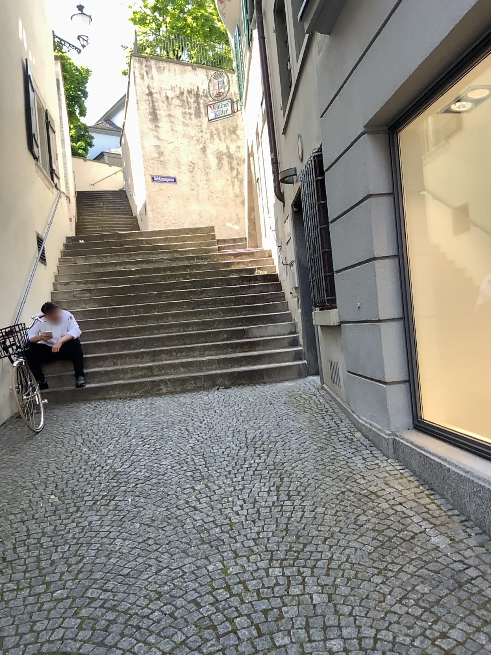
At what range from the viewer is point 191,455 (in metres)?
3.98

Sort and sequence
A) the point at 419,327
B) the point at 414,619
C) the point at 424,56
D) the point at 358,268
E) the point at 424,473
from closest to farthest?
the point at 414,619, the point at 424,56, the point at 424,473, the point at 419,327, the point at 358,268

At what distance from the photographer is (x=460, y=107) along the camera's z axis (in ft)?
11.4

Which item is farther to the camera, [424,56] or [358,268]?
[358,268]

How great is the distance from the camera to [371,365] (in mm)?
3795

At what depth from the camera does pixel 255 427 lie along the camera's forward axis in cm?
459

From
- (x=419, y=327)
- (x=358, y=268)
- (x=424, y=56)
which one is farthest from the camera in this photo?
(x=358, y=268)

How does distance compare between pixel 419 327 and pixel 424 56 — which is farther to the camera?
pixel 419 327

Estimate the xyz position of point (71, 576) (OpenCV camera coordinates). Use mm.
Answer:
(-775, 1108, 2424)

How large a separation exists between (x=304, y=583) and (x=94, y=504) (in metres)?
1.53

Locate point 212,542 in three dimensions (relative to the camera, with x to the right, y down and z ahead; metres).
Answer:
(-0.16, 1.04, 2.62)

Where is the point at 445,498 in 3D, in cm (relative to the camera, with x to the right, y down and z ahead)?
(102, 89, 280)

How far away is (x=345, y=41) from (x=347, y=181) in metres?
0.91

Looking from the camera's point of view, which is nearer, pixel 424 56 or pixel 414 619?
pixel 414 619

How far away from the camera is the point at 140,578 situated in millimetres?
2352

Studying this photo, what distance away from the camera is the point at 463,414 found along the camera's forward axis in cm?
356

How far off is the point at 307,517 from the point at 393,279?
1595mm

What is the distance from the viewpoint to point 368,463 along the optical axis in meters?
3.45

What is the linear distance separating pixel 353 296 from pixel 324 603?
2.32m

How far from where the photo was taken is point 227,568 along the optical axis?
7.77 ft

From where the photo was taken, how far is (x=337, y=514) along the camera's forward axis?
2779 mm

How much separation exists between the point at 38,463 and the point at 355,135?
3248 millimetres

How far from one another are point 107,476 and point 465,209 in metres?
2.97
